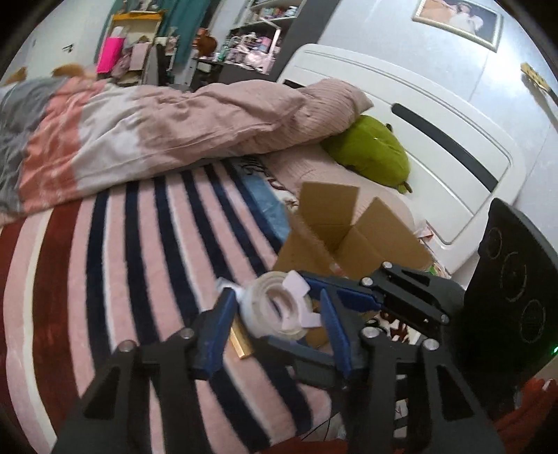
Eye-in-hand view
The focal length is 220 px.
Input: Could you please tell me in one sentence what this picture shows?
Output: A black gripper reaches over a striped bed, with a round white ring-shaped item near its fingers and an open cardboard box close by.
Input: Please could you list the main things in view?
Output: Bed, striped bedding, duvet, cardboard box, white ring-shaped item, gold-coloured bar, green cushion, headboard, framed picture, shelves, black gripper
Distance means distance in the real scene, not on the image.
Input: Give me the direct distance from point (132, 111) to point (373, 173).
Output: 73 centimeters.
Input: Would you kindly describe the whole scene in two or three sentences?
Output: The view is of a bedroom, tilted to one side, with a bed covered in striped bedding and a rumpled pink and grey duvet. An open cardboard box and a few small items lie on the bed near a black gripper, and a green cushion rests by the white headboard. Shelves, a curtain and assorted belongings are visible in the background, and a framed picture hangs on the wall.
